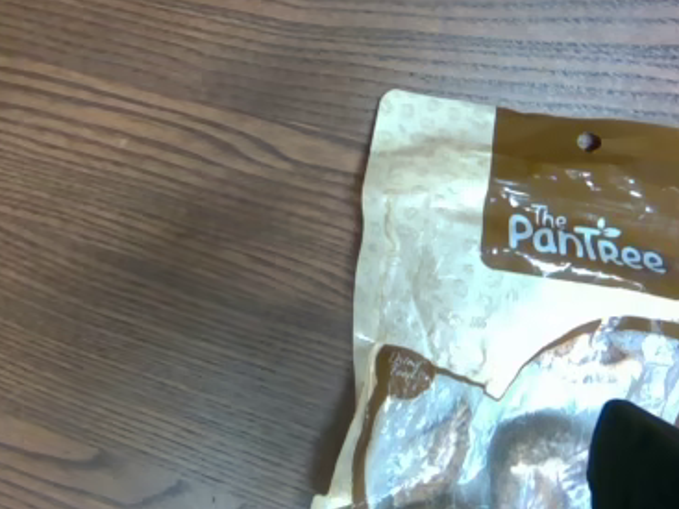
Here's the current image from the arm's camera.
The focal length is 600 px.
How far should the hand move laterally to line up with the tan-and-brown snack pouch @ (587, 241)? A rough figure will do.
right by 0.11 meters

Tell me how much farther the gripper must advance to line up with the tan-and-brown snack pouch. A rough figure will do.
about 0.11 meters

